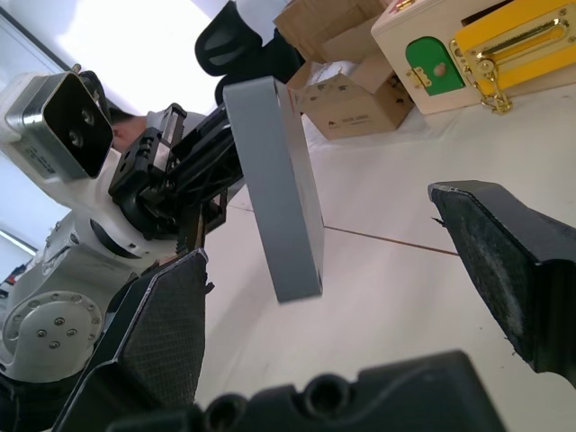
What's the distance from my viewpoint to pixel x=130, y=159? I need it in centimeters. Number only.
17.4

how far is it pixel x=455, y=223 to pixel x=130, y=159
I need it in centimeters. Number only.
15.0

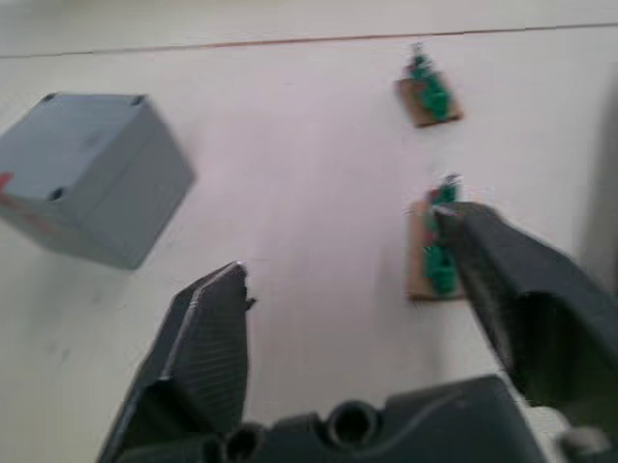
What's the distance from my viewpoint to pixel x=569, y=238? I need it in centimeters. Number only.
15.9

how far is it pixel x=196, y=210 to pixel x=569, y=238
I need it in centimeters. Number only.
17.7

